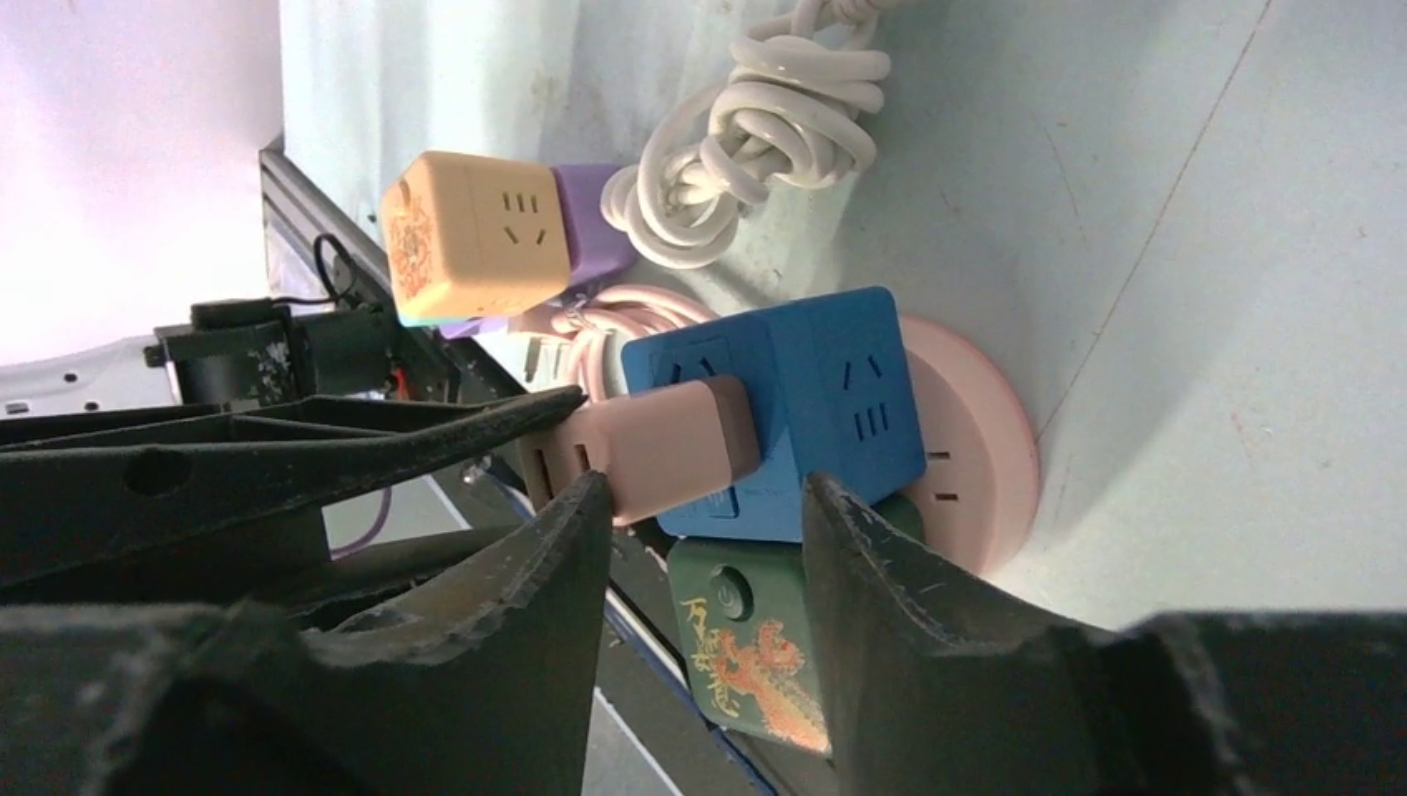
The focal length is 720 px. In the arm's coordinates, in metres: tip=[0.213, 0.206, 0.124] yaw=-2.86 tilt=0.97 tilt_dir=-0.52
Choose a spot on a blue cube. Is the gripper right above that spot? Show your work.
Blue cube: pixel (813, 355)
Where the gripper would land: (847, 433)
Error right in the image ≈ -0.006 m
Error up in the image ≈ 0.020 m
Image right, in the arm's axes = (cos(yaw), sin(yaw)) = (cos(-2.86), sin(-2.86)) = (-0.961, -0.278)
Image up, in the arm's axes = (-sin(yaw), cos(yaw)) = (0.278, -0.961)
Move = error right * image right + error up * image up = -0.006 * (-0.961, -0.278) + 0.020 * (0.278, -0.961) = (0.011, -0.018) m
Target = tip + move = (0.213, 0.206) + (0.011, -0.018) = (0.224, 0.188) m
Length of the move = sqrt(0.011^2 + (-0.018)^2) = 0.021 m
Lined up (within 0.02 m)? 0.021 >= 0.02, so no
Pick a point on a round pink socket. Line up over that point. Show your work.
Round pink socket: pixel (974, 496)
Where the gripper would land: (847, 433)
Error right in the image ≈ 0.014 m
Error up in the image ≈ -0.026 m
Image right, in the arm's axes = (cos(yaw), sin(yaw)) = (cos(-2.86), sin(-2.86)) = (-0.961, -0.278)
Image up, in the arm's axes = (-sin(yaw), cos(yaw)) = (0.278, -0.961)
Move = error right * image right + error up * image up = 0.014 * (-0.961, -0.278) + (-0.026) * (0.278, -0.961) = (-0.021, 0.021) m
Target = tip + move = (0.213, 0.206) + (-0.021, 0.021) = (0.192, 0.227) m
Length of the move = sqrt((-0.021)^2 + 0.021^2) = 0.030 m
Lined up already (within 0.02 m)? 0.030 >= 0.02, so no
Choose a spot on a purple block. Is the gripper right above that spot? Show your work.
Purple block: pixel (603, 256)
Where the gripper would land: (847, 433)
Error right in the image ≈ -0.165 m
Error up in the image ≈ 0.038 m
Image right, in the arm's axes = (cos(yaw), sin(yaw)) = (cos(-2.86), sin(-2.86)) = (-0.961, -0.278)
Image up, in the arm's axes = (-sin(yaw), cos(yaw)) = (0.278, -0.961)
Move = error right * image right + error up * image up = -0.165 * (-0.961, -0.278) + 0.038 * (0.278, -0.961) = (0.169, 0.009) m
Target = tip + move = (0.213, 0.206) + (0.169, 0.009) = (0.382, 0.215) m
Length of the move = sqrt(0.169^2 + 0.009^2) = 0.169 m
Lined up (within 0.02 m)? 0.169 >= 0.02, so no
